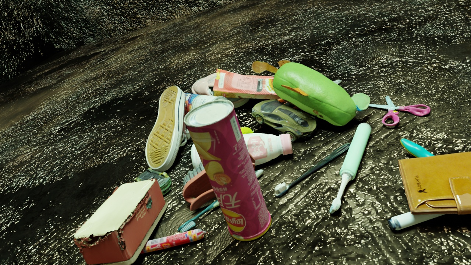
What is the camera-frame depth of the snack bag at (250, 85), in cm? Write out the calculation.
Opposite edges: (213, 88), (279, 97)
True size parallel to the image plane ≈ 18.1 cm
Size in the image = √((279 - 213)² + (97 - 88)²) = 67 px
Focal length ≈ 340 px
Depth = focal length × true size / size in the image = 340 × 18.1 / 67 = 91.9 cm
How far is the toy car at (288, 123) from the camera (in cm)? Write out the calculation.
Opposite edges: (256, 104), (310, 133)
True size parallel to the image plane ≈ 13.6 cm
Size in the image = √((310 - 256)² + (133 - 104)²) = 61 px
Depth = focal length × true size / size in the image = 340 × 13.6 / 61 = 75.8 cm
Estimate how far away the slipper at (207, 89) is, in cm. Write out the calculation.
Opposite edges: (195, 81), (249, 100)
True size parallel to the image plane ≈ 17.1 cm
Size in the image = √((249 - 195)² + (100 - 81)²) = 57 px
Depth = focal length × true size / size in the image = 340 × 17.1 / 57 = 102.0 cm
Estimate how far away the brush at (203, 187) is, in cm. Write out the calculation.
Opposite edges: (184, 199), (250, 154)
True size parallel to the image plane ≈ 14.3 cm
Size in the image = √((250 - 184)² + (199 - 154)²) = 80 px
Depth = focal length × true size / size in the image = 340 × 14.3 / 80 = 60.8 cm
